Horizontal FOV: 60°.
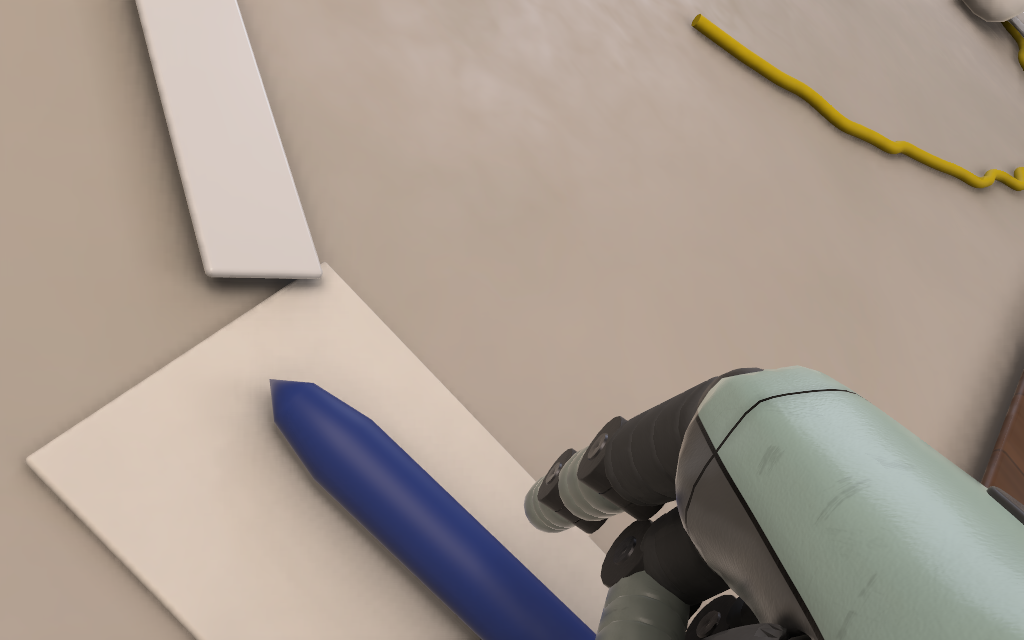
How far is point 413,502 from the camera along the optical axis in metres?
0.254

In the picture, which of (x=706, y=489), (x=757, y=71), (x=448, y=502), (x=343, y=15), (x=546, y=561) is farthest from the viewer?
(x=757, y=71)

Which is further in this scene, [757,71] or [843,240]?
[757,71]

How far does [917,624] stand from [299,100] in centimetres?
31.8

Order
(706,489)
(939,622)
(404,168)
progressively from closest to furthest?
(939,622)
(706,489)
(404,168)

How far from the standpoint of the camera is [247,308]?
286 millimetres

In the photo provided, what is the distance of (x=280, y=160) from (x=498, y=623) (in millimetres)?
173

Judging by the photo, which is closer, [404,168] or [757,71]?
[404,168]

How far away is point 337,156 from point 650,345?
158 mm

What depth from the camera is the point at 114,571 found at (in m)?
0.222

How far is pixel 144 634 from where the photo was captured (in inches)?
8.58

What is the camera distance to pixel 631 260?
1.397ft

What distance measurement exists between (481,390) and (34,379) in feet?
0.479

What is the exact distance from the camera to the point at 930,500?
97 mm

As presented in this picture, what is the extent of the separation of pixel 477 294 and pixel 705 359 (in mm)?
127

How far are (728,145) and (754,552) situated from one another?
1.573 ft

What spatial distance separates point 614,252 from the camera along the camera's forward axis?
0.421m

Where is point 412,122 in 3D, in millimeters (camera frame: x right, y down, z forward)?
(-43, -85, 385)

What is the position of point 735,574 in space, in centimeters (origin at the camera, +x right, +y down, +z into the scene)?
(2.9, 3.2, 11.4)

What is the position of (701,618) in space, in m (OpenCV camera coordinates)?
(0.039, 0.061, 0.182)

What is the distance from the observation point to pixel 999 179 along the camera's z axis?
84.7 centimetres

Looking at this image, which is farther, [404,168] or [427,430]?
[404,168]

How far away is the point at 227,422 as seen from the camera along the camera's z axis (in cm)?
25.7
